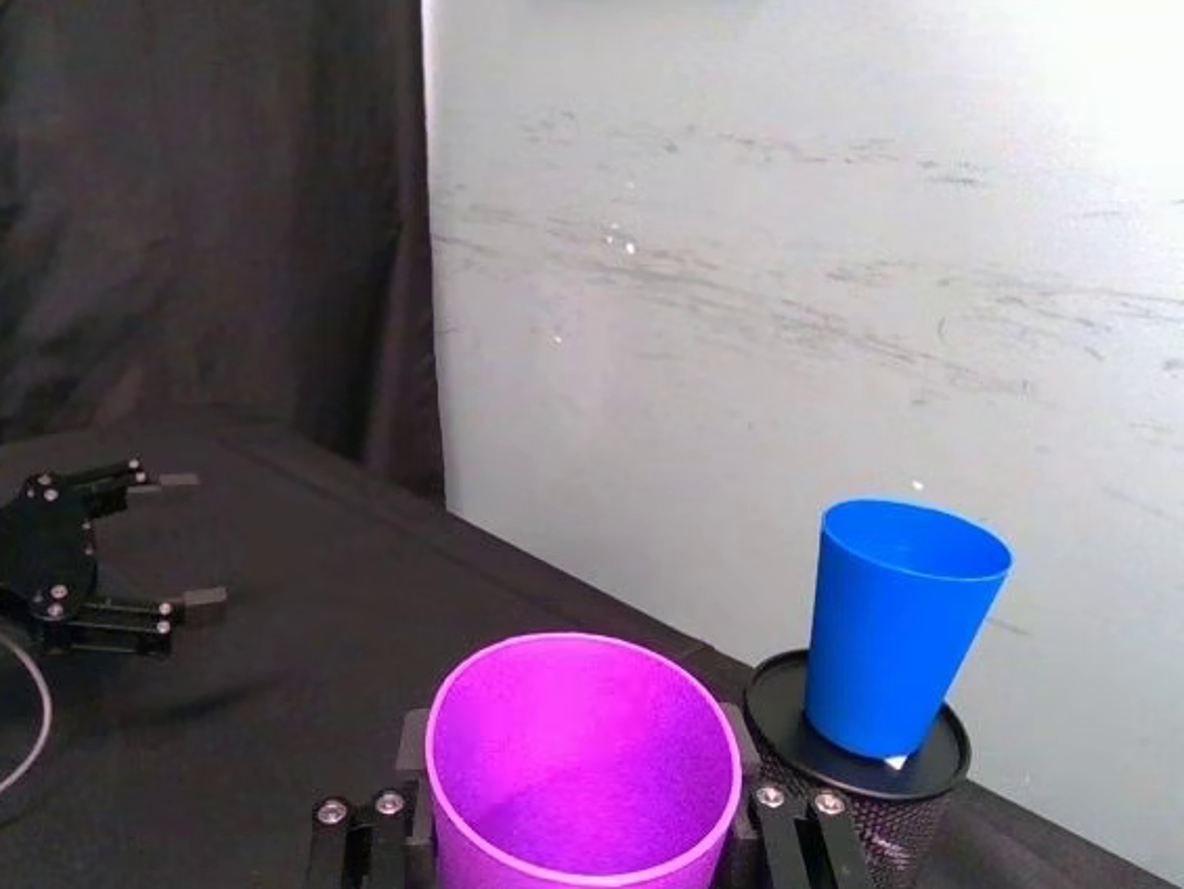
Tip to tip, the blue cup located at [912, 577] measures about ten centimetres.
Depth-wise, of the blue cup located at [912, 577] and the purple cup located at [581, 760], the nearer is the purple cup.
